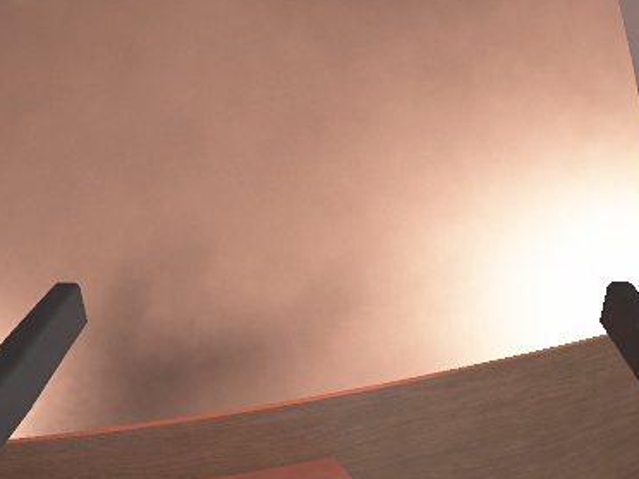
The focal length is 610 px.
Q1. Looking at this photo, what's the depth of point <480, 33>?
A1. About 228 mm from the camera.

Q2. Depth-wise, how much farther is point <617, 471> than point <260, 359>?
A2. 1023 mm.

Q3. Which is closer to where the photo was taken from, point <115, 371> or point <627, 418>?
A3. Point <115, 371> is nearer.

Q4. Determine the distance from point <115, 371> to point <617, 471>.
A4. Straight line: 1370 mm.

